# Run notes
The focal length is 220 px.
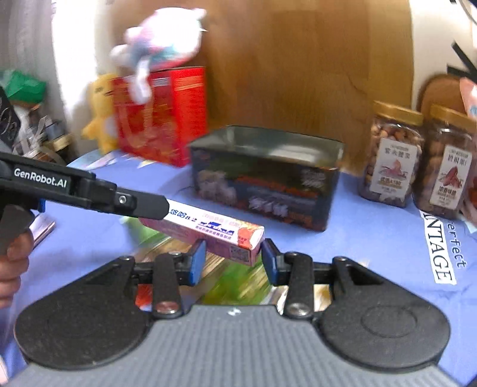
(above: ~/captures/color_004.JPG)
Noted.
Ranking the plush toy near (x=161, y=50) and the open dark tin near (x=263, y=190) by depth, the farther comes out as the plush toy.
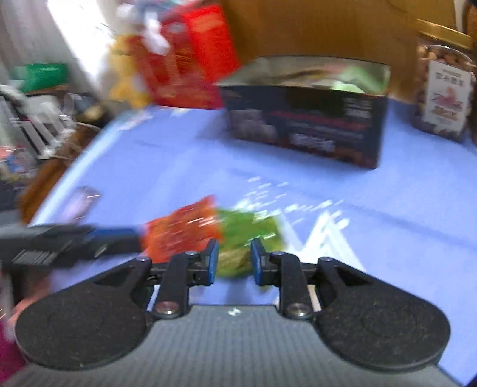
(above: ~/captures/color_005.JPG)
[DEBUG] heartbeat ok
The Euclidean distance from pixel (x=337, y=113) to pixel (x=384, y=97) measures 49 millimeters.
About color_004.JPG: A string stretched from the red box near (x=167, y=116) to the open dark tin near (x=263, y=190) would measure 241 millimeters.
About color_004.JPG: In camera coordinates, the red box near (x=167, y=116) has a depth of 385 millimeters.
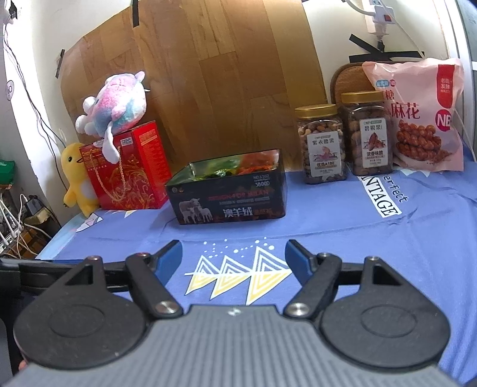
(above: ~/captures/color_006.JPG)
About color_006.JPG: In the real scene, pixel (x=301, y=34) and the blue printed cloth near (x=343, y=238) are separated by 416 millimeters, point to point.
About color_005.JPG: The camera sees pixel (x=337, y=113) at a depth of 181 millimeters.
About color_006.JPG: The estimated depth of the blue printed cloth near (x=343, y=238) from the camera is 263 millimeters.
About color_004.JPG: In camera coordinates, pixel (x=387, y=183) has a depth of 277 millimeters.
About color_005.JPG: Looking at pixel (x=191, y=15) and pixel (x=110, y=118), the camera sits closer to pixel (x=191, y=15).
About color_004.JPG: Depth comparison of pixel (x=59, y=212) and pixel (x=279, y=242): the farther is pixel (x=59, y=212).
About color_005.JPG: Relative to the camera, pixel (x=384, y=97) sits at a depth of 146 millimeters.
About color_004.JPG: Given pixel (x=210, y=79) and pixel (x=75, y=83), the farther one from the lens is pixel (x=75, y=83).
